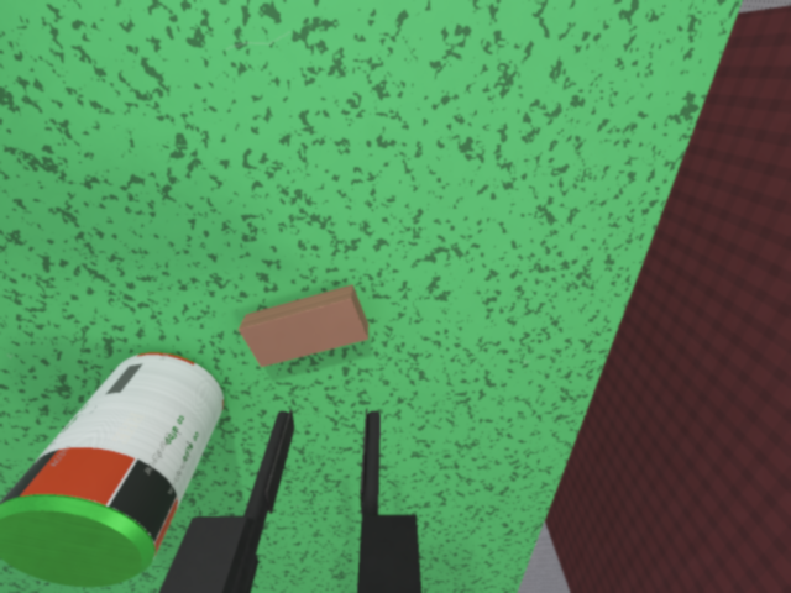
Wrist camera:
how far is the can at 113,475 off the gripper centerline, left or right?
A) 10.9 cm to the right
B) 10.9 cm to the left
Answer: B
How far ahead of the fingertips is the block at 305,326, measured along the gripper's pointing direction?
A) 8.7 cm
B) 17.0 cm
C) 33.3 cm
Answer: A
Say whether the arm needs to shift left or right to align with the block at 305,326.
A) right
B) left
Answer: B
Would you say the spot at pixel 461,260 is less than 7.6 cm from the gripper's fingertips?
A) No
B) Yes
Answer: A
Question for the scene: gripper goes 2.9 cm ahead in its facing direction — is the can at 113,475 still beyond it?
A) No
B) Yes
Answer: A
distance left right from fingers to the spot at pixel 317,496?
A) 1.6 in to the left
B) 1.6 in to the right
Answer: A
